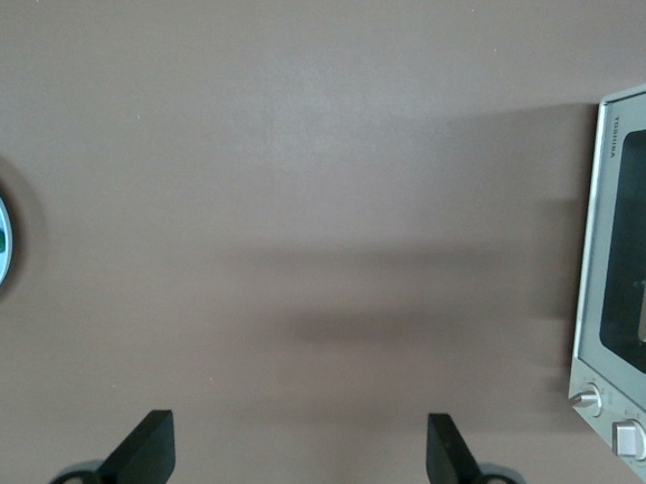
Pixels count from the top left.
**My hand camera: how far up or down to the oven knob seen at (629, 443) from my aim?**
down: 0.14m

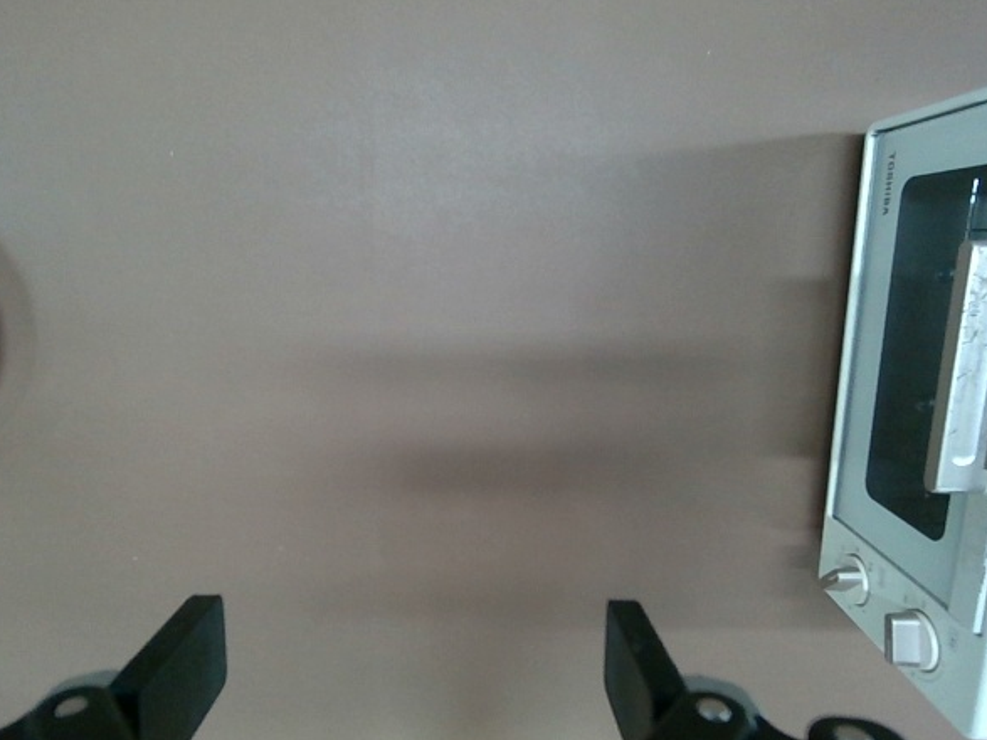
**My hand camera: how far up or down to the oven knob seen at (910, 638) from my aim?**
down: 0.14m

